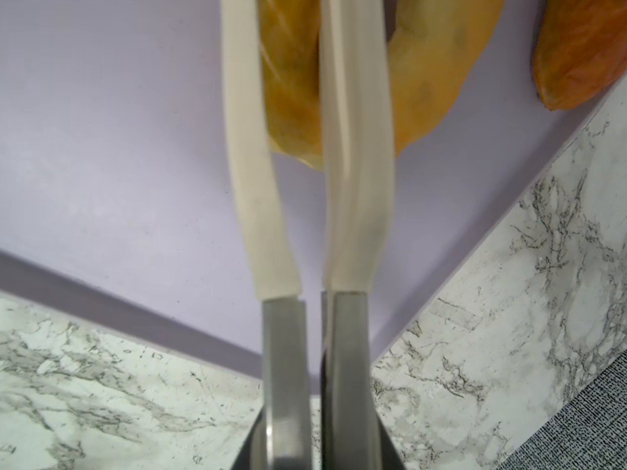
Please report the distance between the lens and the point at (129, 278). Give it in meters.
0.14m
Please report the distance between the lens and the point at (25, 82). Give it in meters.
0.11m
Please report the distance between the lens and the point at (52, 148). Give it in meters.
0.12m
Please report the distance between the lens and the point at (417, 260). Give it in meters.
0.20m
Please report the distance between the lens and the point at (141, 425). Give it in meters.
0.18m
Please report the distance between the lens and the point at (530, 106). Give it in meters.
0.18m
